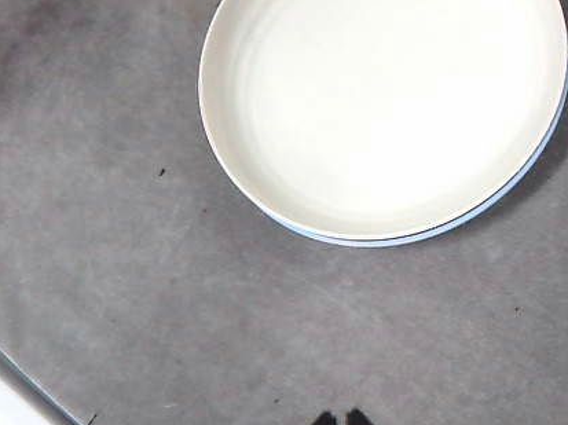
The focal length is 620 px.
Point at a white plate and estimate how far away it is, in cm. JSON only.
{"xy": [384, 91], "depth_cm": 36.4}
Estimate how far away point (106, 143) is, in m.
0.413
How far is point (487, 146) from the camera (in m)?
0.335
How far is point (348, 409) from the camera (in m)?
0.328
